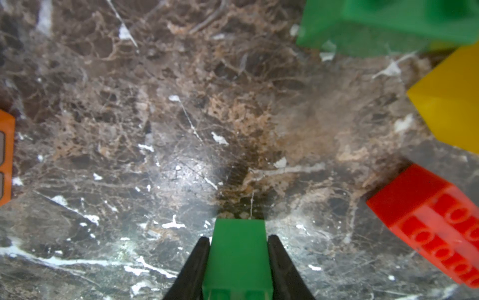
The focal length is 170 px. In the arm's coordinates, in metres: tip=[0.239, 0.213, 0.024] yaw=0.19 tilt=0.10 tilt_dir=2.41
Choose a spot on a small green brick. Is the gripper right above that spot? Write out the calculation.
Small green brick: pixel (238, 260)
Going straight down, the gripper lands at: (239, 245)
Offset right in the image ~ 0.000 m
Offset up in the image ~ 0.003 m
Image right, in the arm's axes = (cos(yaw), sin(yaw)) = (cos(0.19), sin(0.19)) = (0.982, 0.189)
Image up, in the arm's axes = (-sin(yaw), cos(yaw)) = (-0.189, 0.982)
Move = offset right * image right + offset up * image up = 0.000 * (0.982, 0.189) + 0.003 * (-0.189, 0.982) = (-0.001, 0.003) m
New position = tip + move = (0.239, 0.213) + (-0.001, 0.003) = (0.238, 0.216) m
Distance to move = sqrt((-0.001)**2 + 0.003**2) = 0.003 m
Lined up (within 0.02 m)? 0.003 < 0.02, so yes
